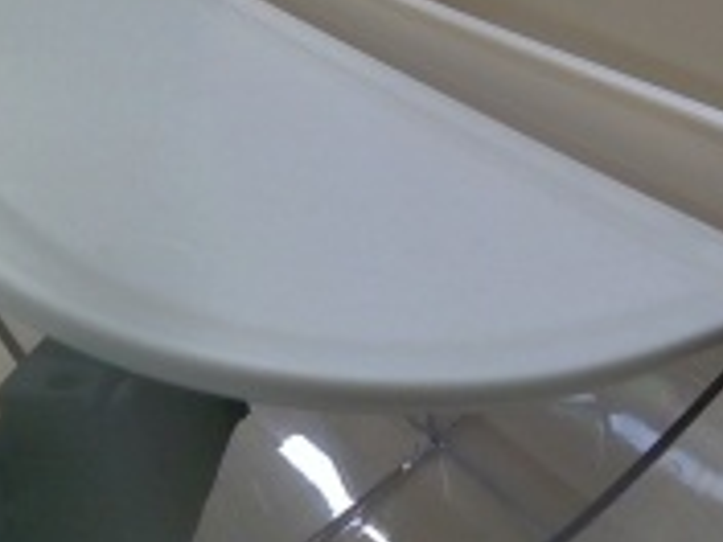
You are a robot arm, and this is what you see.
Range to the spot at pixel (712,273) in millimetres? 96 millimetres.
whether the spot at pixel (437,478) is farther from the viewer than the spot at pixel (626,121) Yes.
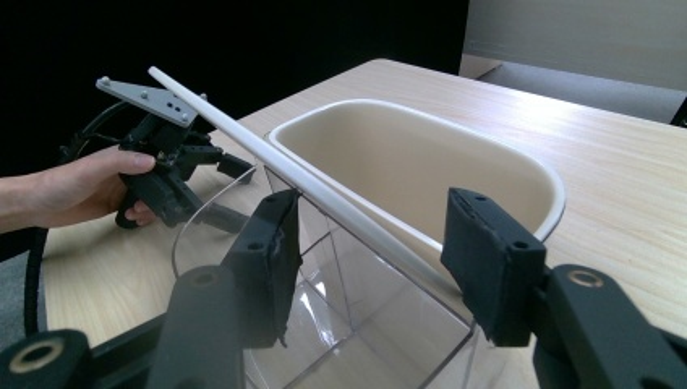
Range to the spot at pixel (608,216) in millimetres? 307 millimetres.
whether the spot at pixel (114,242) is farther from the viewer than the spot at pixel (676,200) Yes.
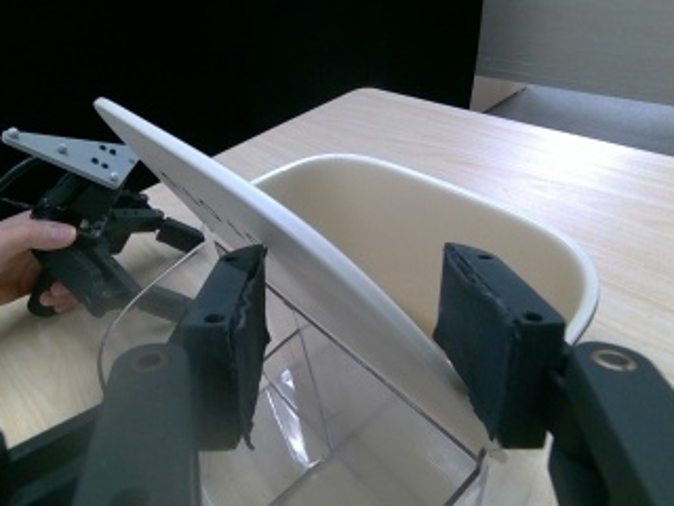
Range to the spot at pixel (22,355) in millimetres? 356 millimetres.
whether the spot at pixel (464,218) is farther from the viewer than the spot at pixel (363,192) No.
